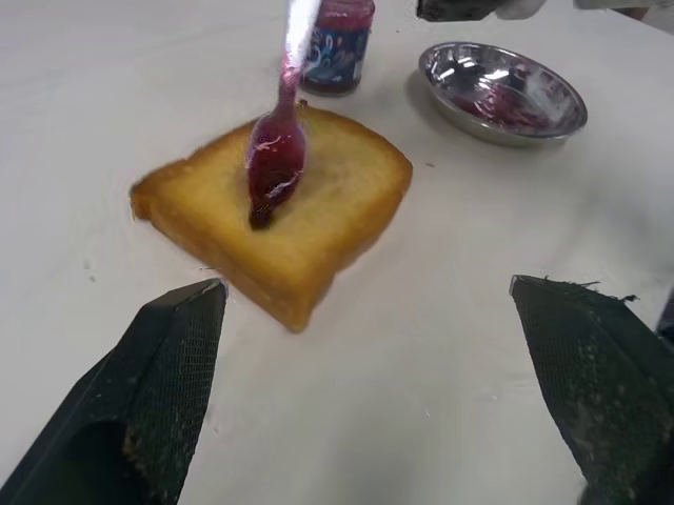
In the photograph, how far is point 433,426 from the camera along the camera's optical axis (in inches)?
6.78

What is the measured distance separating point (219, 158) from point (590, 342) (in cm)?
20.1

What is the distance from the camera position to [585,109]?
322 millimetres

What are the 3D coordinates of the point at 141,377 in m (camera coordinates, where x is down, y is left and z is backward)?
(0.018, 0.029, -0.062)

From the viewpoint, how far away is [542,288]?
8.9 centimetres

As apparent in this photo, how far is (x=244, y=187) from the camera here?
0.710ft

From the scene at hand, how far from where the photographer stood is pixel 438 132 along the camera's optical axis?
0.314 meters

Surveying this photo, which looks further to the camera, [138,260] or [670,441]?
[138,260]

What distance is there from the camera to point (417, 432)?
0.170 m

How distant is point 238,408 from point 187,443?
0.311ft

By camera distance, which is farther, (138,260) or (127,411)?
(138,260)

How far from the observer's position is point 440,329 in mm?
204

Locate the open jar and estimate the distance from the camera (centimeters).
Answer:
(338, 41), 28.6 centimeters

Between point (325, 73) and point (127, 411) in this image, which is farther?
point (325, 73)

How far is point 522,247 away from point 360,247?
0.108m

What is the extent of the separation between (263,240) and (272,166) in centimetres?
3.4

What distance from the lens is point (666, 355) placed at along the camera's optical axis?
2.44 inches

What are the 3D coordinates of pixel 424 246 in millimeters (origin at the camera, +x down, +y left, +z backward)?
(-5, -51, -238)
